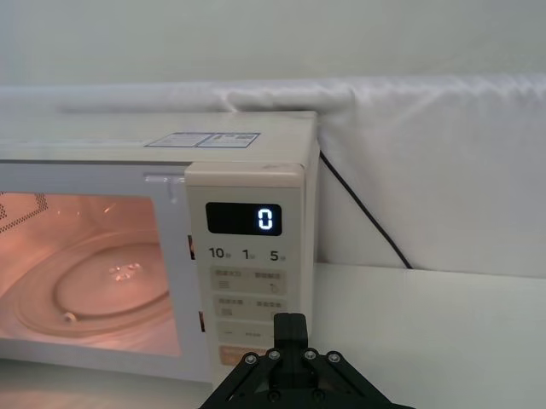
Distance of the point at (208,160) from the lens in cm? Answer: 23.7
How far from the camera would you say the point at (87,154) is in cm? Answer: 25.9
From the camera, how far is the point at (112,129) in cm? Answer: 36.4
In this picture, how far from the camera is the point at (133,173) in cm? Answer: 23.4
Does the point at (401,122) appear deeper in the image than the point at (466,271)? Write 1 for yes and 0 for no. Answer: 0
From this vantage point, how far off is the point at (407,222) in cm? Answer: 51.8
